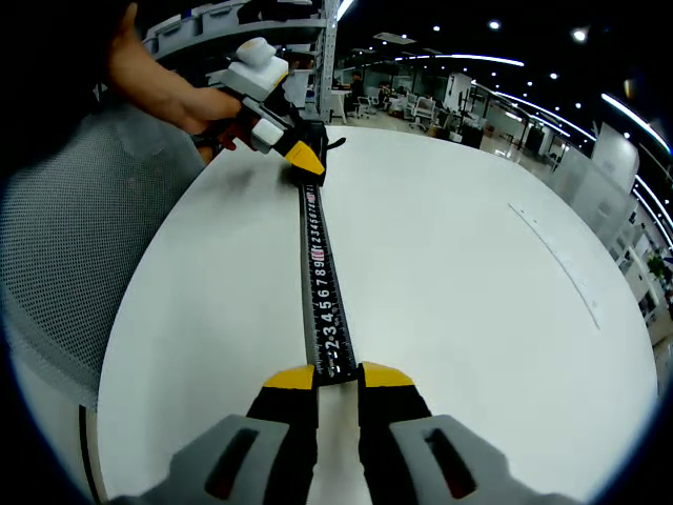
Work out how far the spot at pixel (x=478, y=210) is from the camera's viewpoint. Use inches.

11.7 inches or so.

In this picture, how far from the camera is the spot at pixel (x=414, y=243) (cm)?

I'd say 22.4 centimeters.

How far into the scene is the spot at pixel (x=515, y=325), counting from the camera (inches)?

It's roughly 6.1 inches from the lens.

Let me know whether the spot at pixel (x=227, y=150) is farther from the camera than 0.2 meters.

Yes

